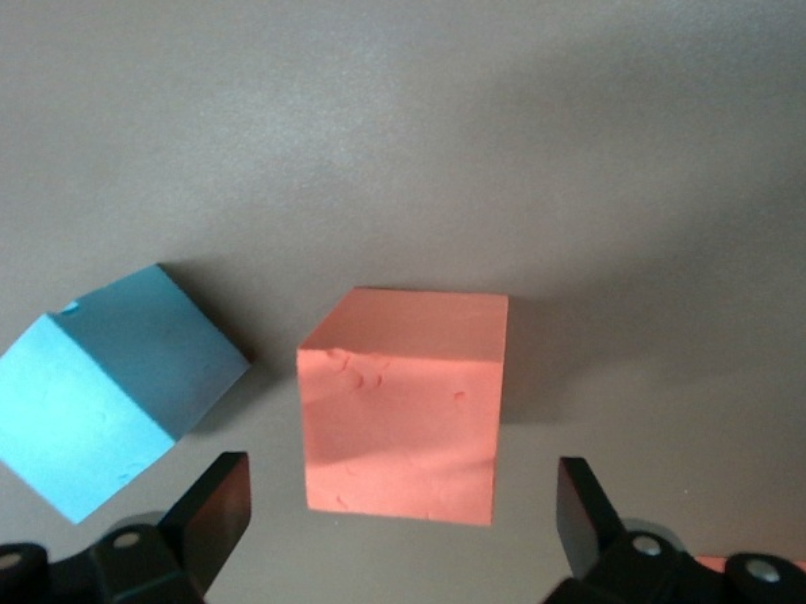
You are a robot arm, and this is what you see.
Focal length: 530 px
Camera's view: is rightward or leftward the way to push the orange-red block located at 405,408 so it ends up touching the light-blue cube located at 108,392?
=> leftward
Which way, right or left, should the view swing so the shot moves off the light-blue cube located at 108,392 and onto the orange-red block located at 405,408?
=> right
